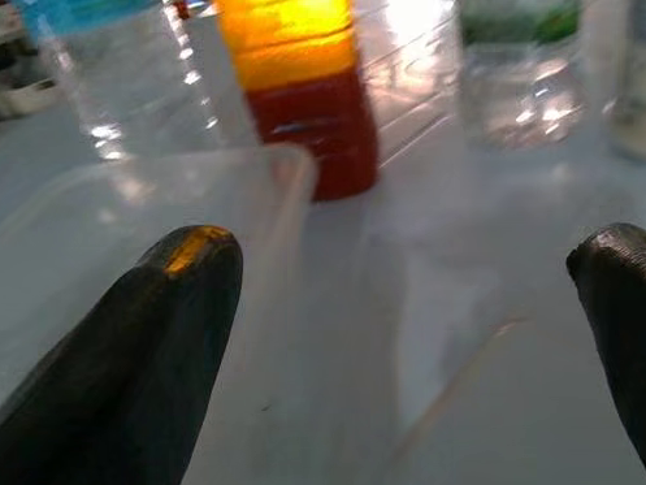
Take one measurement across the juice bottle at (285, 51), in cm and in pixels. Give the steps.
True size ≈ 5.3 cm
Edges: (233, 62), (355, 38)
Size in pixels = √((355 − 233)² + (62 − 38)²) = 124 px
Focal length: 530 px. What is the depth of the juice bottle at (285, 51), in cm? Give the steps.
Depth = focal length × true size ÷ size in pixels = 530 × 5.3 ÷ 124 = 22.7 cm
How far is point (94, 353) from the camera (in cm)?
6.2
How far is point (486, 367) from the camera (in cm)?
15.0
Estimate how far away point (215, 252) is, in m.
0.087
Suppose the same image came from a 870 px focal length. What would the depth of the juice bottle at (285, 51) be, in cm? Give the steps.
Depth = focal length × true size ÷ size in pixels = 870 × 5.3 ÷ 124 = 37.2 cm
